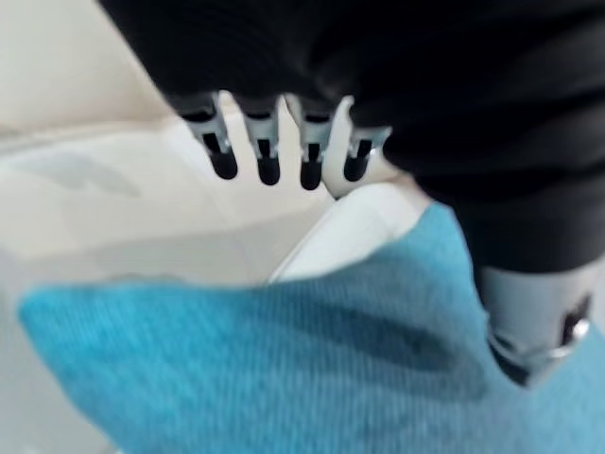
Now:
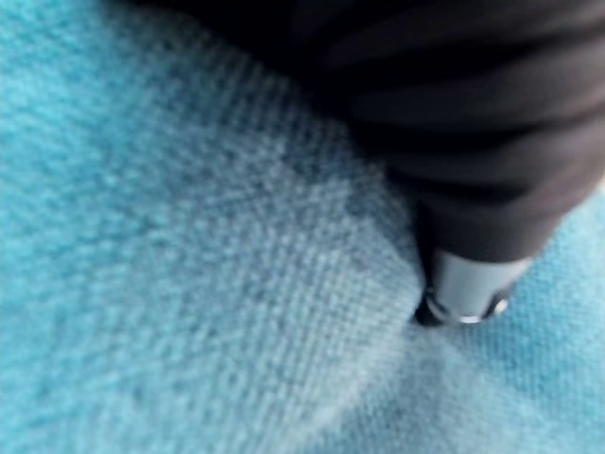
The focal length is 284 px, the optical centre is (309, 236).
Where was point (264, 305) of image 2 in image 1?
out of view
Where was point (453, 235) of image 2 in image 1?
on the gripper
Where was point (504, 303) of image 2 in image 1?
on the gripper
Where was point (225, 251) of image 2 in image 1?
out of view
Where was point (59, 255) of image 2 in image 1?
out of view
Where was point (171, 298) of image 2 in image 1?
out of view
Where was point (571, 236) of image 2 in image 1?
out of view
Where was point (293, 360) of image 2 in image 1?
out of view
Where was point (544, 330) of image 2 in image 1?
out of view
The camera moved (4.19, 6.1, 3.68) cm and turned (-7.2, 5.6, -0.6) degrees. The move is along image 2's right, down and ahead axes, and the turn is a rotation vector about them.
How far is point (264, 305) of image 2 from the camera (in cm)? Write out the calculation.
In image 1: out of view, so can't triangulate
Estimated depth ≈ 6.0 cm
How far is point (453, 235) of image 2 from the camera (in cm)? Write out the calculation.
In image 1: it moves with the camera, so can't triangulate
Estimated depth ≈ 7.2 cm
